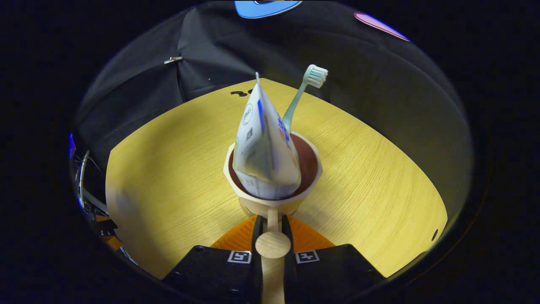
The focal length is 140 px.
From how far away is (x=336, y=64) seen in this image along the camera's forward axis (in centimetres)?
23.3

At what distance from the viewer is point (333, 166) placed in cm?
21.4

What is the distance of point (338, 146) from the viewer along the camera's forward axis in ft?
0.809

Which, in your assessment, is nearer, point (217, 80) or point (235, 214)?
point (235, 214)

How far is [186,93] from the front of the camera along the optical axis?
25.93 inches

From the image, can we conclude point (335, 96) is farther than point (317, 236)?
Yes

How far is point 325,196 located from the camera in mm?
179

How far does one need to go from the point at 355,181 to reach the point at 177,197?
293 millimetres

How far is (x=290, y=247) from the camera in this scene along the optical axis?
0.072 m

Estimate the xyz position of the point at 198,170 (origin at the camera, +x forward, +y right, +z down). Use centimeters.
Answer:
(21.1, -12.6, 2.9)

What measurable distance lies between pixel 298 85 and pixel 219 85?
1.595 feet

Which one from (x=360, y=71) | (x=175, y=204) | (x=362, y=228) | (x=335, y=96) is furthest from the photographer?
(x=335, y=96)

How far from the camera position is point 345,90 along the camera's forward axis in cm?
28.7

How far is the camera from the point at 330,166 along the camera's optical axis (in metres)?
0.214

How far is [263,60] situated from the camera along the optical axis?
0.412m

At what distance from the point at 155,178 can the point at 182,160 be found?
0.077 metres

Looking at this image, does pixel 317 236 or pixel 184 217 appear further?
pixel 184 217

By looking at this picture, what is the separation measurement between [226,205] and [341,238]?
0.169 meters

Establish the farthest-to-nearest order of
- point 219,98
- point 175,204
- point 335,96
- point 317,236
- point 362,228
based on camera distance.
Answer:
point 219,98 > point 335,96 > point 175,204 > point 362,228 > point 317,236

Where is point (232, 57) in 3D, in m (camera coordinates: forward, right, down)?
(0.470, -0.186, -0.544)

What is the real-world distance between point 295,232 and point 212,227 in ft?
0.384

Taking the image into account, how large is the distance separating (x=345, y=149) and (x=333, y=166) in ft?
0.198

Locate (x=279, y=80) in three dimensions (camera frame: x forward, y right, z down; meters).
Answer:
(0.483, 0.035, -0.353)
